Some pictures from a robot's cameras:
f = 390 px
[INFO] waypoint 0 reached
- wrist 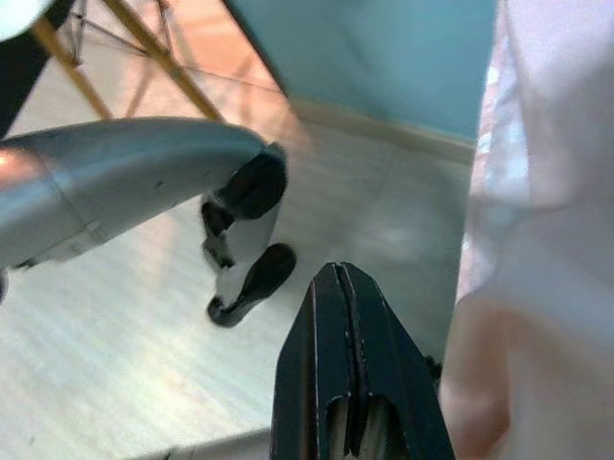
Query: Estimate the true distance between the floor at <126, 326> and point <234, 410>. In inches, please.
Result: 10.9 in
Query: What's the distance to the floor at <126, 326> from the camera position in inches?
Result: 29.6 in
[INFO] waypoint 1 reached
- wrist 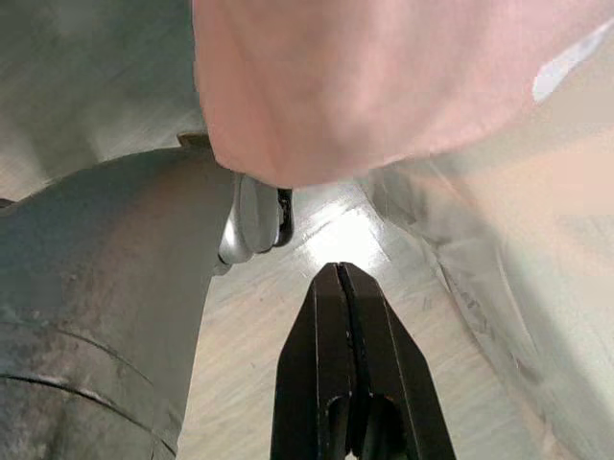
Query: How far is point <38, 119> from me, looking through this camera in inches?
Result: 22.5 in
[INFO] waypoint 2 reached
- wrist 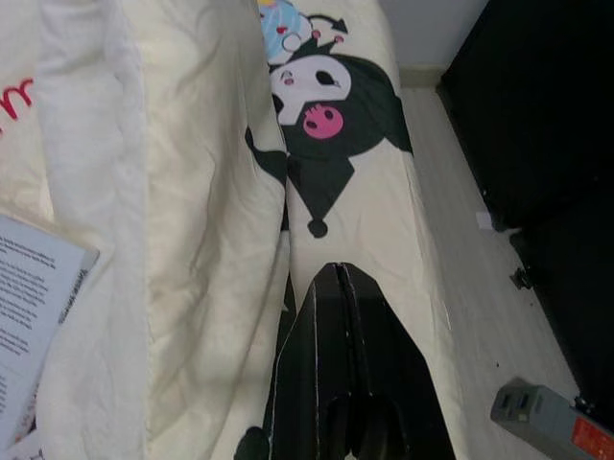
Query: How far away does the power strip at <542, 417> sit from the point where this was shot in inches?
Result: 28.4 in
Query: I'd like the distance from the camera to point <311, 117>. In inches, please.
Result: 14.5 in
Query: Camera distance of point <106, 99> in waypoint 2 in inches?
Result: 10.3 in
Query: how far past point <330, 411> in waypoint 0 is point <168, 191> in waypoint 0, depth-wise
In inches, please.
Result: 10.5 in
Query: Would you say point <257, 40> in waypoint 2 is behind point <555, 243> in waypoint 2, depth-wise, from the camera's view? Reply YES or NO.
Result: NO
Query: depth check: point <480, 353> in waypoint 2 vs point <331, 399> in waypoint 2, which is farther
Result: Point <480, 353> in waypoint 2
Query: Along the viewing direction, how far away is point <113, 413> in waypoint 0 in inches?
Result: 27.9 in
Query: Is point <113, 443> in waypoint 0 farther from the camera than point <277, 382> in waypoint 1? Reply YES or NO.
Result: YES
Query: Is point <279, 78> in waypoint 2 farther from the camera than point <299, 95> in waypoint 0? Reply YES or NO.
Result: NO
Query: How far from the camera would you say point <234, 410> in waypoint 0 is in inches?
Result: 25.3 in
